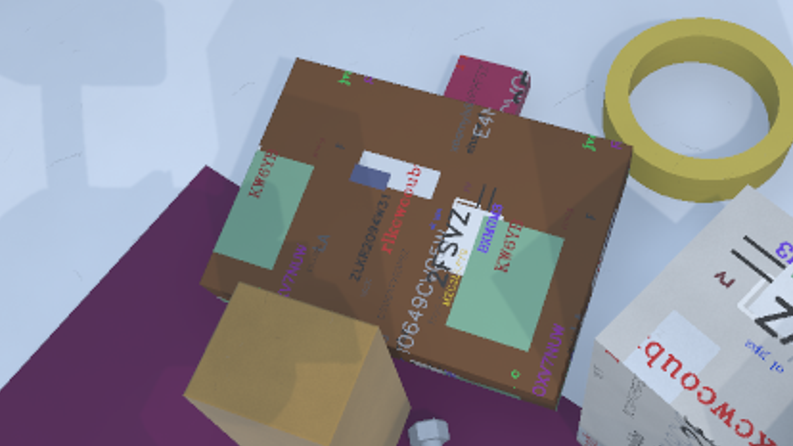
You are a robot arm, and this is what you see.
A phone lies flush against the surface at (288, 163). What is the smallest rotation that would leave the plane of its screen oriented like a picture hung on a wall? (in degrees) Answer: 82
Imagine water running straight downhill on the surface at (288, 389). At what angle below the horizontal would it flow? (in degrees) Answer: 0
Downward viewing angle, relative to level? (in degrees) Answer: 63
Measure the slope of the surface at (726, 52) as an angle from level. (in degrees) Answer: 89
